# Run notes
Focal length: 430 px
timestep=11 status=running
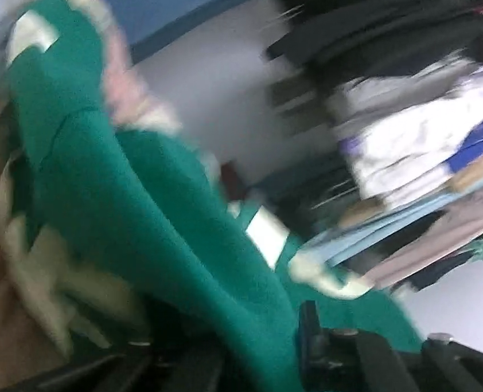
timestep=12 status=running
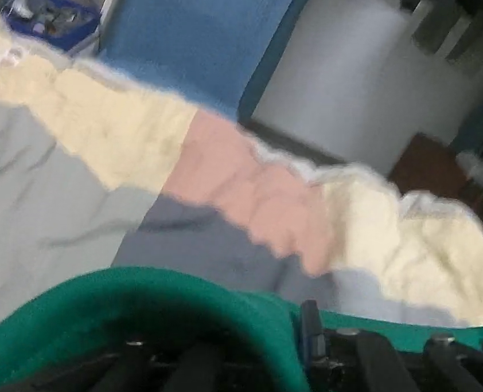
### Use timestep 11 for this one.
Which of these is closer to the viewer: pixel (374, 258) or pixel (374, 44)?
pixel (374, 44)

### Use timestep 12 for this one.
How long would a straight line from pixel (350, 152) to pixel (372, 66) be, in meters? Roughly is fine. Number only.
0.5

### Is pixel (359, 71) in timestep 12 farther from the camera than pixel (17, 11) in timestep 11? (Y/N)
Y

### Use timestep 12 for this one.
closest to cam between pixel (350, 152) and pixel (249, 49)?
pixel (249, 49)

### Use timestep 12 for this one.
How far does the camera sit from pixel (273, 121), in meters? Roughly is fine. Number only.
2.3

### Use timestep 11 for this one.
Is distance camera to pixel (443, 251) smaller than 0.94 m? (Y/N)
N

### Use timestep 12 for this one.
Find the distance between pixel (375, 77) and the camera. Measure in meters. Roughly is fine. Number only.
2.1

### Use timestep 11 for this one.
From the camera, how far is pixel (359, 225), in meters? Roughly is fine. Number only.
2.0

